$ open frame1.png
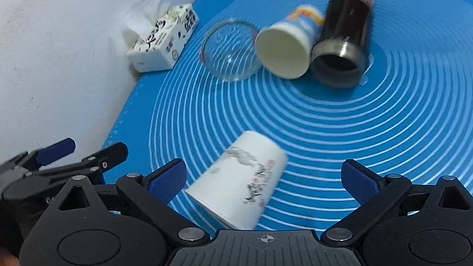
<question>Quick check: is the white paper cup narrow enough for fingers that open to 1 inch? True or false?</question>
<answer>false</answer>
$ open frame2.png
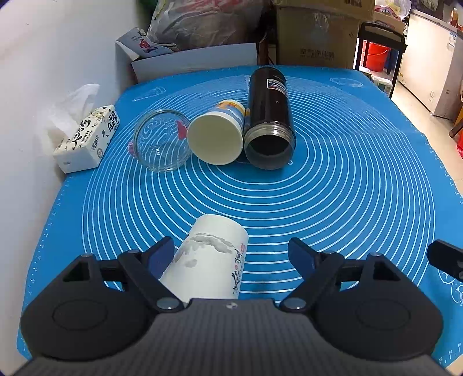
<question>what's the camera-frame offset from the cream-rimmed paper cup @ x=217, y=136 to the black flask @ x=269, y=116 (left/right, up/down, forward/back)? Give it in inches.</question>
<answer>2.4 right, 0.9 up and 0.4 back</answer>
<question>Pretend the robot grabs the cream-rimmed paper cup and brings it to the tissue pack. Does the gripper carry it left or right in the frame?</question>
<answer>left</answer>
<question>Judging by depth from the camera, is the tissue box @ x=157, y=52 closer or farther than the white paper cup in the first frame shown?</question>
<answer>farther</answer>
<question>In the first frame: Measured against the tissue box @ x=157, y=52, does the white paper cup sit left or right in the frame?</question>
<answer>right</answer>
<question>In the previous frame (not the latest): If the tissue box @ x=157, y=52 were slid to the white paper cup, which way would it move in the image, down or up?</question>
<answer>down</answer>
